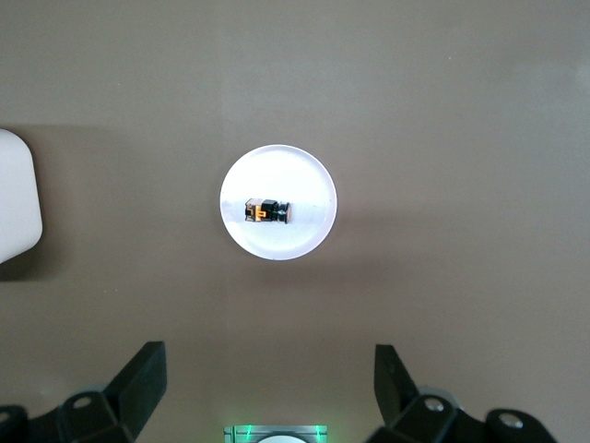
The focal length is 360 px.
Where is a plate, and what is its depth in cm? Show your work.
Pixel: (281, 173)
Opposite edges: (220, 202), (336, 202)
Span in the image = 336 - 220 = 116 px
Physical span ~ 18.6 cm
Depth = focal length * physical span / span in the image = 360 * 18.6 / 116 = 57.7 cm
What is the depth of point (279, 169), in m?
0.571
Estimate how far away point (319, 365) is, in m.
0.646
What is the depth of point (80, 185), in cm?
58.1
